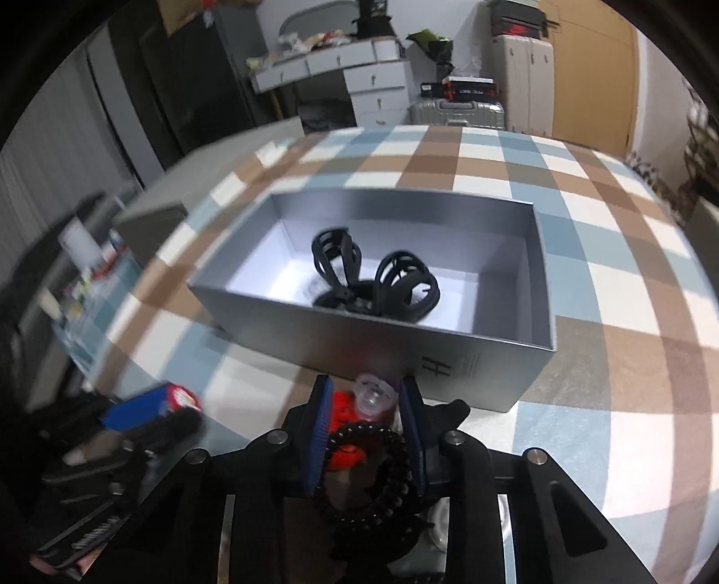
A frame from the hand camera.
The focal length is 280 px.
camera depth of pixel (379, 280) (mm) = 139
depth at pixel (445, 440) (mm) = 75
distance between pixel (379, 280) and pixel (287, 299) (mm) = 90
